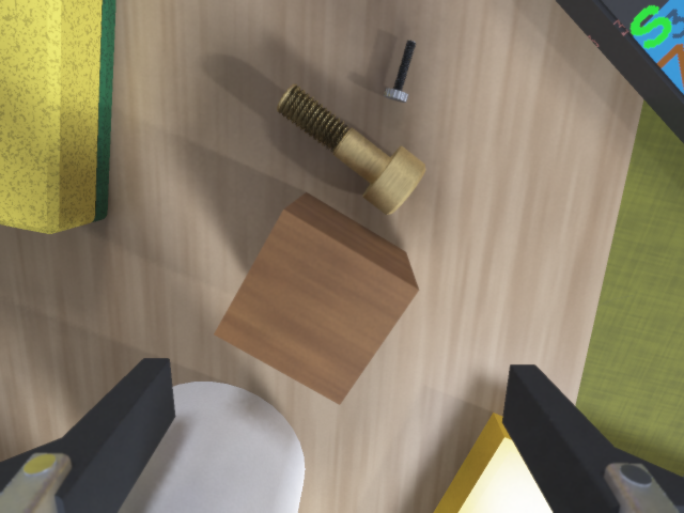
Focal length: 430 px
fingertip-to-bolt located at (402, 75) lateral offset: Right by 2cm.
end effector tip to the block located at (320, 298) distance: 3cm.
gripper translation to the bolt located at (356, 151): Right by 0cm; up by 6cm; forward by 2cm.
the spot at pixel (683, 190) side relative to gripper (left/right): Right.
